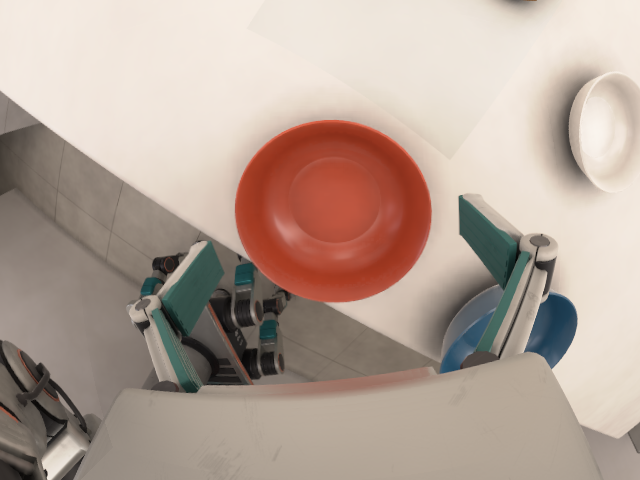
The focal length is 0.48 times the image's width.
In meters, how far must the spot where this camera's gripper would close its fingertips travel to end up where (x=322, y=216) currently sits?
0.089

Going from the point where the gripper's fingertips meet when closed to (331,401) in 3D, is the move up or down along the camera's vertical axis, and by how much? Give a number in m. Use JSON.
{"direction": "down", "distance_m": 0.030}

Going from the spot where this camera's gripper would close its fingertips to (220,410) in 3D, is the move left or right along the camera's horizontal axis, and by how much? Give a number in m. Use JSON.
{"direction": "left", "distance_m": 0.027}

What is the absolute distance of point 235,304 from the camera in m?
0.832

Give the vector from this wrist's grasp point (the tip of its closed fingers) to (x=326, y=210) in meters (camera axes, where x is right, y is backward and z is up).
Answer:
(-0.002, -0.085, 0.023)

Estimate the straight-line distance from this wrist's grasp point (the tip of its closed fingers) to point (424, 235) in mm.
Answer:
79

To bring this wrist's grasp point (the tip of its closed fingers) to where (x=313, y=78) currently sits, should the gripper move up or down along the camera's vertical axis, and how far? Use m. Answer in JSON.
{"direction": "up", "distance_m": 0.123}

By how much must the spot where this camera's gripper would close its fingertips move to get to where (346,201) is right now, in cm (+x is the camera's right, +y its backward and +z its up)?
(1.4, -7.9, 3.0)

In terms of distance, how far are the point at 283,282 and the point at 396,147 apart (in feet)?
0.445

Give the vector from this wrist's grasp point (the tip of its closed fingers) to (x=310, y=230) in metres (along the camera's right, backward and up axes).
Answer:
(-0.016, -0.094, 0.006)

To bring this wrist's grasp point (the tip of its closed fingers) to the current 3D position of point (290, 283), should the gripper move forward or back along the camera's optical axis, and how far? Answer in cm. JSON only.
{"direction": "forward", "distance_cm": 7.6}

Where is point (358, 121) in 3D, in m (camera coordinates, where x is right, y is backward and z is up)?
(0.030, -0.228, 0.093)

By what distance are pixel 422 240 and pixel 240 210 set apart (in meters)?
0.135

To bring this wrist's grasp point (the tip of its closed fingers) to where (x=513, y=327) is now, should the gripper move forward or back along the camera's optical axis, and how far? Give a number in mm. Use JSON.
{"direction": "back", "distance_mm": 96}

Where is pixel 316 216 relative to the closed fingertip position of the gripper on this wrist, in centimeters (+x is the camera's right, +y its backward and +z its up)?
(-1.1, -8.8, 1.8)

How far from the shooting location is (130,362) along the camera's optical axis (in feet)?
3.653

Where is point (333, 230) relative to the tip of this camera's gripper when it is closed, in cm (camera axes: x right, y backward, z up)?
(0.4, -9.2, 0.6)

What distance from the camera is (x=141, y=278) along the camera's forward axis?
143.2 cm

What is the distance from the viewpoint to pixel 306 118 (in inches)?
9.06

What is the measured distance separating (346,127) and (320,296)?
5.26 inches
